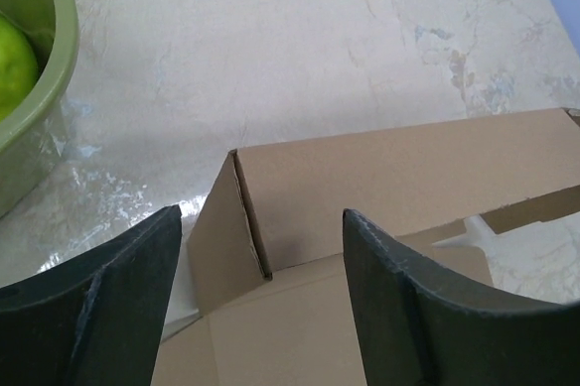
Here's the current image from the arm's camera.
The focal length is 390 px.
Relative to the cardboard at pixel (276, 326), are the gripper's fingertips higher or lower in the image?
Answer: higher
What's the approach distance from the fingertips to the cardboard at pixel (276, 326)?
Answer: approx. 29 millimeters
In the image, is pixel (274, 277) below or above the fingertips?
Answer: below
